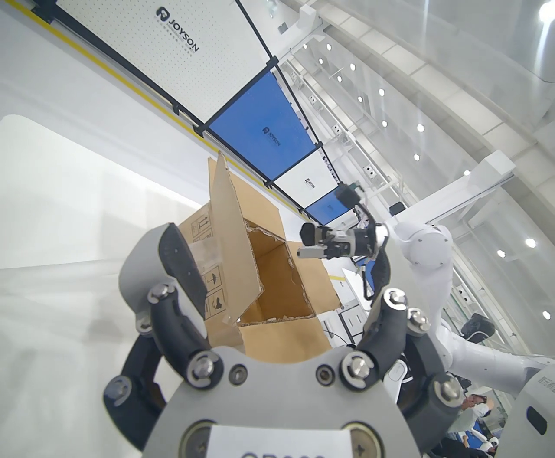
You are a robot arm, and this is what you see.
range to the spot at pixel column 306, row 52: 6.528 meters
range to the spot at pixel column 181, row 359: 0.066 meters
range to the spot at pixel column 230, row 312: 0.277 meters
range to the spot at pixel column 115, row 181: 0.436 meters
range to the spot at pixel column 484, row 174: 4.025 meters
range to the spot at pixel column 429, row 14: 3.738 meters
